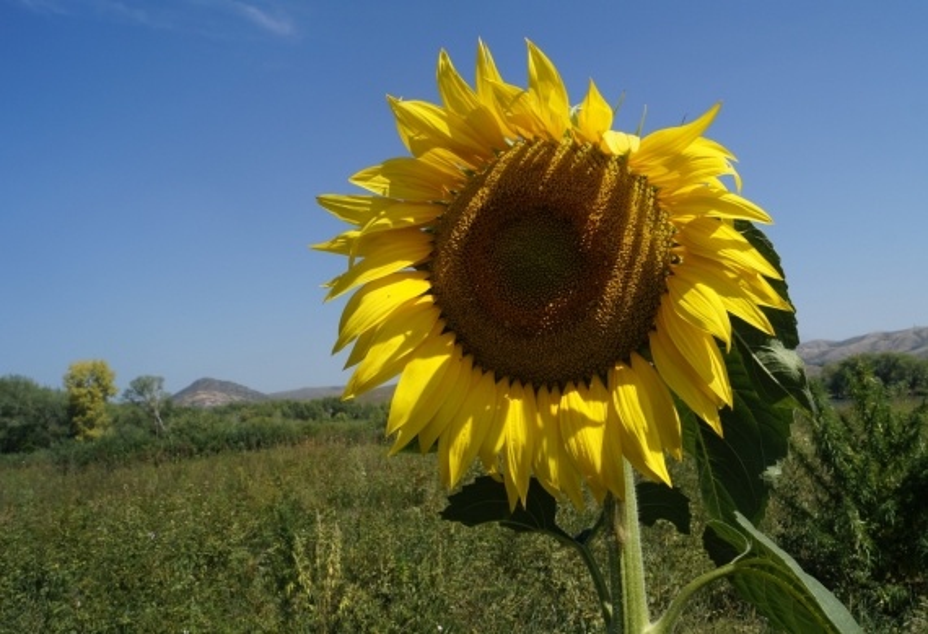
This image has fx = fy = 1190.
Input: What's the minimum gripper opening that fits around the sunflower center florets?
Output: I'd put it at 14.0 centimetres.
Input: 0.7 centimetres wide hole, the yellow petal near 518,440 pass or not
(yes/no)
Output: No
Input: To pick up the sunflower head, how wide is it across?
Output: That'd be about 25.6 centimetres.
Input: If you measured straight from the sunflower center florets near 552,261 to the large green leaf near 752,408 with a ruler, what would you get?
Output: approx 15.6 centimetres
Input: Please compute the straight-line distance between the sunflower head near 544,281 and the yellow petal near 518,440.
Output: About 10.5 centimetres, straight-line.
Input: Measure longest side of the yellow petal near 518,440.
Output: About 7.5 centimetres, I think.
